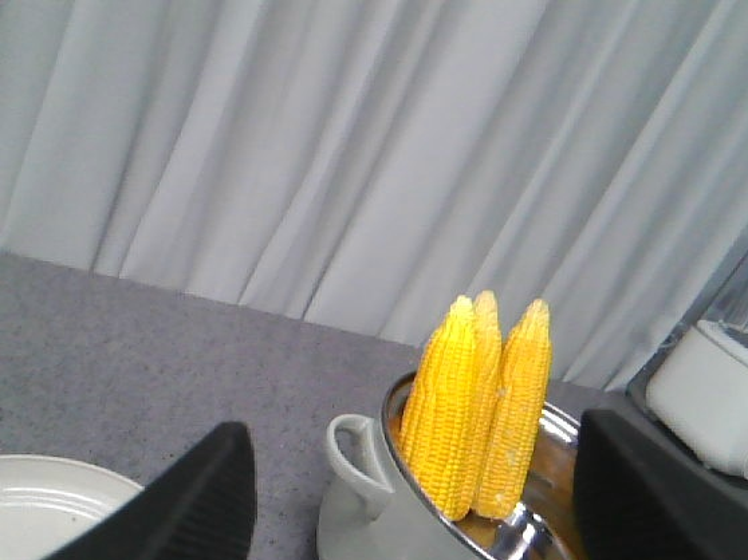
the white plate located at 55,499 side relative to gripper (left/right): left
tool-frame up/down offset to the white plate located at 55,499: down by 8.2 inches
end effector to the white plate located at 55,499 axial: 10.0 inches
